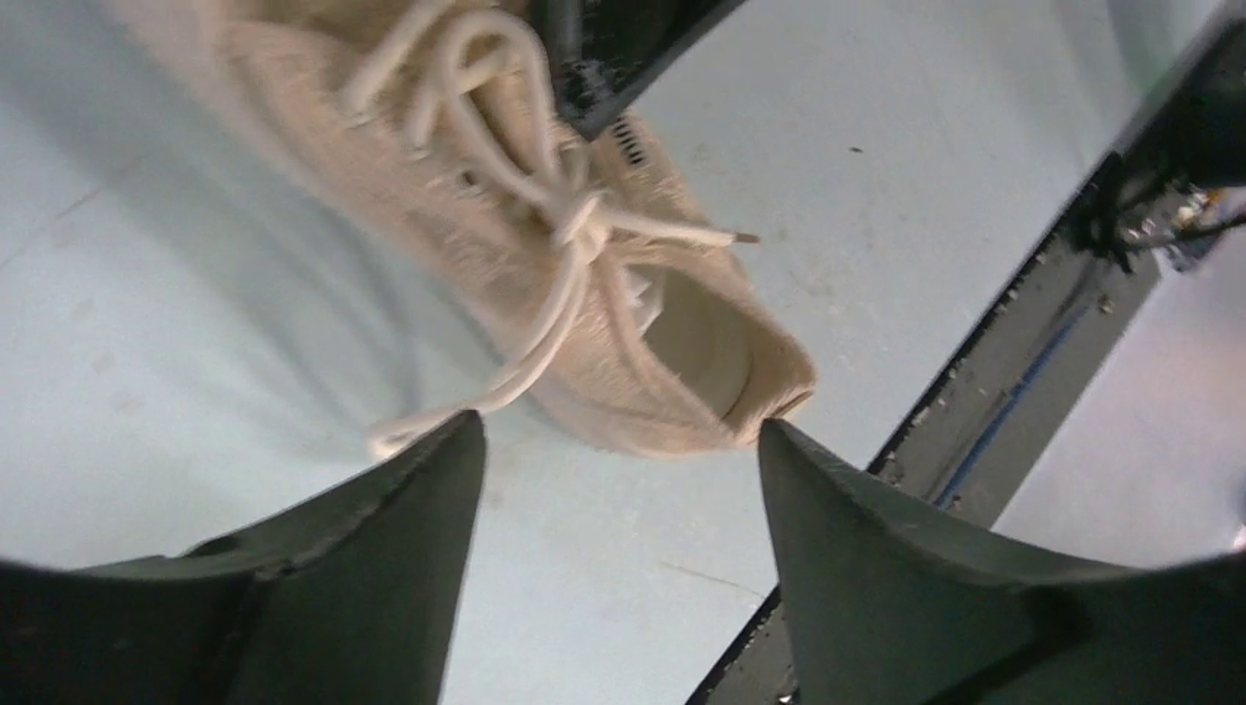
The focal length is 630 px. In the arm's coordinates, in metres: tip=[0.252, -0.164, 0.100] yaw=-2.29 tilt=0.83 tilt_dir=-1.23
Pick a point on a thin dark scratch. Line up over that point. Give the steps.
Thin dark scratch: pixel (663, 564)
Going straight down, the gripper lands at: (554, 393)
Offset right in the image ~ 0.073 m
Offset up in the image ~ -0.102 m
Image right, in the arm's axes = (cos(yaw), sin(yaw)) = (cos(-2.29), sin(-2.29)) = (-0.659, -0.752)
Image up, in the arm's axes = (-sin(yaw), cos(yaw)) = (0.752, -0.659)
Move = offset right * image right + offset up * image up = 0.073 * (-0.659, -0.752) + (-0.102) * (0.752, -0.659) = (-0.125, 0.012) m
New position = tip + move = (0.252, -0.164) + (-0.125, 0.012) = (0.127, -0.152) m
Length of the move = sqrt((-0.125)**2 + 0.012**2) = 0.126 m
Lined up before the move (within 0.02 m)? 0.126 >= 0.02, so no
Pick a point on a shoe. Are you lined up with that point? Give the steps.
Shoe: pixel (387, 96)
Going straight down, the gripper lands at: (554, 393)
Offset right in the image ~ -0.042 m
Offset up in the image ~ 0.078 m
Image right, in the arm's axes = (cos(yaw), sin(yaw)) = (cos(-2.29), sin(-2.29)) = (-0.659, -0.752)
Image up, in the arm's axes = (-sin(yaw), cos(yaw)) = (0.752, -0.659)
Move = offset right * image right + offset up * image up = -0.042 * (-0.659, -0.752) + 0.078 * (0.752, -0.659) = (0.086, -0.020) m
New position = tip + move = (0.252, -0.164) + (0.086, -0.020) = (0.338, -0.184) m
Length of the move = sqrt(0.086**2 + (-0.020)**2) = 0.088 m
Lined up (within 0.02 m)? 0.088 >= 0.02, so no
